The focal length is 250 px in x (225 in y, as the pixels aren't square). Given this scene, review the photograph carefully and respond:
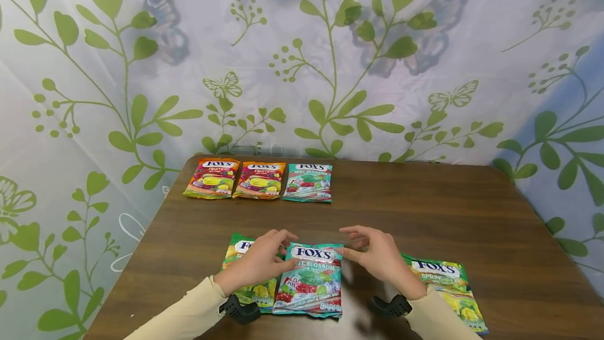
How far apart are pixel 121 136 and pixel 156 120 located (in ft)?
0.369

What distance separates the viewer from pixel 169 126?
73.2 centimetres

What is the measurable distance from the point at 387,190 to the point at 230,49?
1.939ft

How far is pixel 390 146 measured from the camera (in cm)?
75.7

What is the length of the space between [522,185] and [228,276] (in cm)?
84.2

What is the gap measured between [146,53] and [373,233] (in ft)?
2.218

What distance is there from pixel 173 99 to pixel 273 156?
37.8cm

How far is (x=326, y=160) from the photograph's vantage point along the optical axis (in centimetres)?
85.5

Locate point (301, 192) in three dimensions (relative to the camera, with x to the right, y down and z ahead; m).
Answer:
(-0.001, 0.069, 0.684)

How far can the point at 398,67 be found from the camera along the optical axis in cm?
56.6

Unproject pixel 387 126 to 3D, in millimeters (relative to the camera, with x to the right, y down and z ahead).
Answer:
(238, -136, 689)

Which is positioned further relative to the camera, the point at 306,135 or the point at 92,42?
the point at 306,135

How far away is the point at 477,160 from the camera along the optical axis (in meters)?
0.810

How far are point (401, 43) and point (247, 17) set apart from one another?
340 mm

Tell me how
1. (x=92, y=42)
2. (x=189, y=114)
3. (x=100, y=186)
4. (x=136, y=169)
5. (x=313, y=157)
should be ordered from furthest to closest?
(x=313, y=157) → (x=189, y=114) → (x=136, y=169) → (x=100, y=186) → (x=92, y=42)

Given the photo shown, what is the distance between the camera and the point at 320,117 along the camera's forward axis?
2.369 feet

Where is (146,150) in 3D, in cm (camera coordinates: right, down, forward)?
(-45.0, -6.4, 70.0)

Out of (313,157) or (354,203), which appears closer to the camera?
(354,203)

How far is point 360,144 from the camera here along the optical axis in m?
0.764

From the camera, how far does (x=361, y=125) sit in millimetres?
715

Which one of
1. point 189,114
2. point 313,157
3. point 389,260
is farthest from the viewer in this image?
point 313,157

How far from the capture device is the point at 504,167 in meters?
0.813

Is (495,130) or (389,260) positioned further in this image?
(495,130)
